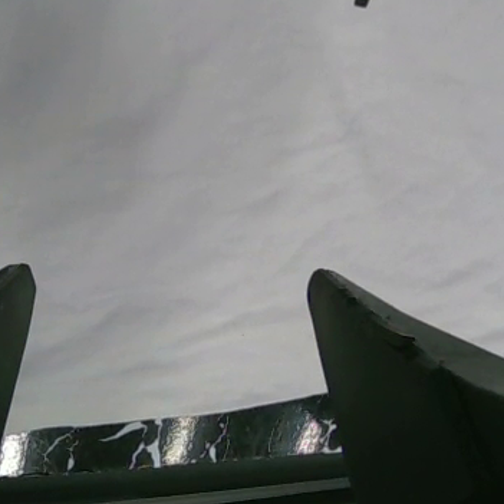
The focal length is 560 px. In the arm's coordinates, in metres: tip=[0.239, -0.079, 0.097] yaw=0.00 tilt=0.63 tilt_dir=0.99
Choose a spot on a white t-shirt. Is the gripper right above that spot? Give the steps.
White t-shirt: at (106, 75)
Going straight down, the gripper lands at: (92, 187)
Offset right in the picture ≈ 0.007 m
Offset up in the picture ≈ 0.044 m
Picture right, in the arm's axes = (cos(yaw), sin(yaw)) = (cos(0.00), sin(0.00)) = (1.000, 0.000)
Picture up, in the arm's axes = (-sin(yaw), cos(yaw)) = (0.000, 1.000)
Move = offset right × picture right + offset up × picture up = 0.007 × (1.000, 0.000) + 0.044 × (0.000, 1.000) = (0.007, 0.044) m
Target = tip + move = (0.239, -0.079) + (0.007, 0.044) = (0.246, -0.035) m
Distance to move = √(0.007² + 0.044²) = 0.045 m
Lined up (within 0.02 m)? 0.045 ≥ 0.02, so no
